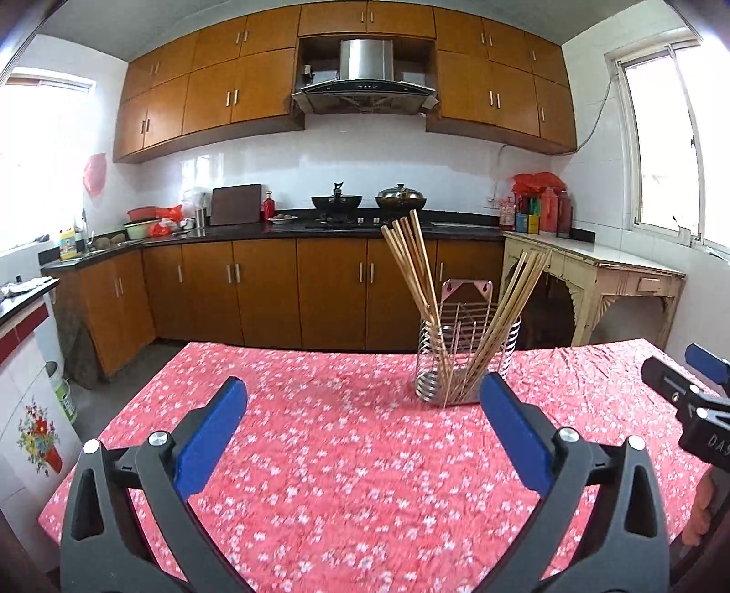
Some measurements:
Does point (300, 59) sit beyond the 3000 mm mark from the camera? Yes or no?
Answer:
no
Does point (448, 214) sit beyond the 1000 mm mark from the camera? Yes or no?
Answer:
yes
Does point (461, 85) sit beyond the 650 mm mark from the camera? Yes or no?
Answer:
yes
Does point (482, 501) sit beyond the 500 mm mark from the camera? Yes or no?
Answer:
no
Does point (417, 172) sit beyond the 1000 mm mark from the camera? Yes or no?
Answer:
yes
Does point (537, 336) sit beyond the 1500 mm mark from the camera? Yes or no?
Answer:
no
